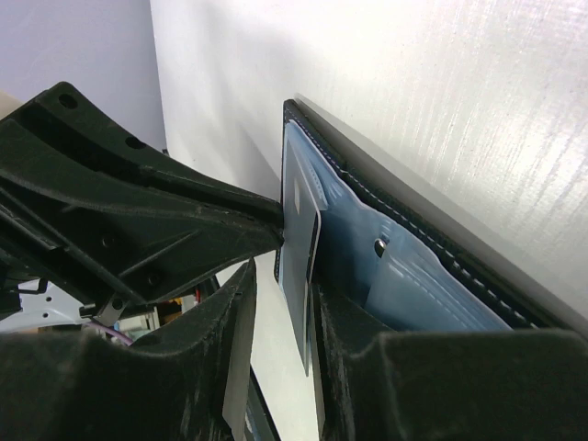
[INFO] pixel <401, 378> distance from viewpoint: 3 cm
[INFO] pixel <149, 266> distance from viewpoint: 18 cm
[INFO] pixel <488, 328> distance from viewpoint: 7 cm
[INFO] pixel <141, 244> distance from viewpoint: 17 cm
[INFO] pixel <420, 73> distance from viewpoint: 9 cm
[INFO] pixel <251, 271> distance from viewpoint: 13 cm
